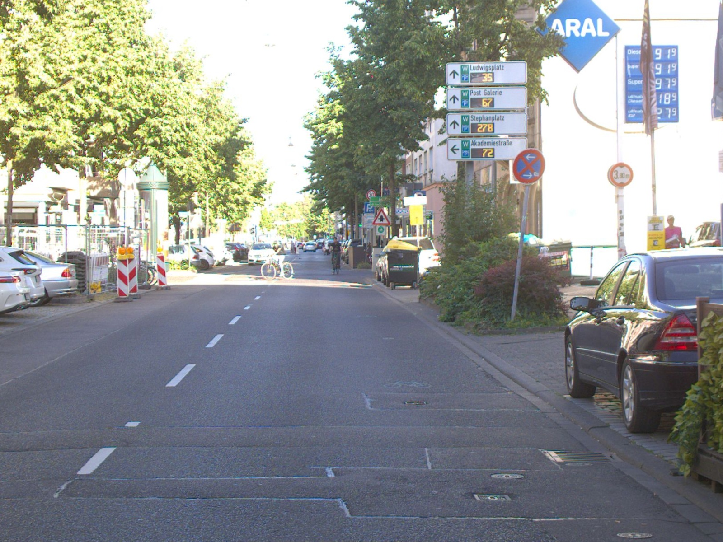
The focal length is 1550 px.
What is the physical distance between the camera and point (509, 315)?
2505 cm

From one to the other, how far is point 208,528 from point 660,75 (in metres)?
25.7

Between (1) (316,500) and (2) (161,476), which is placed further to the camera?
(2) (161,476)

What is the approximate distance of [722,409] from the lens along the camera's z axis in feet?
31.3

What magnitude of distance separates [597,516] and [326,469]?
2224mm

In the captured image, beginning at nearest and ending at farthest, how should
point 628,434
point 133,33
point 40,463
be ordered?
point 40,463 < point 628,434 < point 133,33

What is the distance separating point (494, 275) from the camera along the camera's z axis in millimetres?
28375

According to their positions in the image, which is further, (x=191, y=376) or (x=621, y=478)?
(x=191, y=376)

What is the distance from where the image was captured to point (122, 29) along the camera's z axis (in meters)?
54.7

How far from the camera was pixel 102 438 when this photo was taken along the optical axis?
12.0m

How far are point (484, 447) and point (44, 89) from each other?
29921 millimetres

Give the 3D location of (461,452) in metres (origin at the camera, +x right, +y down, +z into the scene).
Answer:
(0.74, 1.33, 11.45)

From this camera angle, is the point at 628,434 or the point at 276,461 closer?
the point at 276,461

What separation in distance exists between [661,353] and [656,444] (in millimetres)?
671

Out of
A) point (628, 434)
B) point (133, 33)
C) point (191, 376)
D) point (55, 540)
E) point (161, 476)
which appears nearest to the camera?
point (55, 540)

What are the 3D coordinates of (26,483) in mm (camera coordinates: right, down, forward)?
(-2123, 1340, 9802)

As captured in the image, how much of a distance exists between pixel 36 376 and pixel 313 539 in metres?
10.3

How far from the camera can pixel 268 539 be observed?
799 centimetres

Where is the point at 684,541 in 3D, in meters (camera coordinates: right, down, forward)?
(1.69, 1.41, 8.13)

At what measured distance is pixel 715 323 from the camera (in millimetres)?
9644

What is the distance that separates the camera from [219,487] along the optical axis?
9580 mm

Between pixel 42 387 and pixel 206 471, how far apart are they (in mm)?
6480

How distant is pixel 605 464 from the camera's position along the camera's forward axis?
10.9 metres
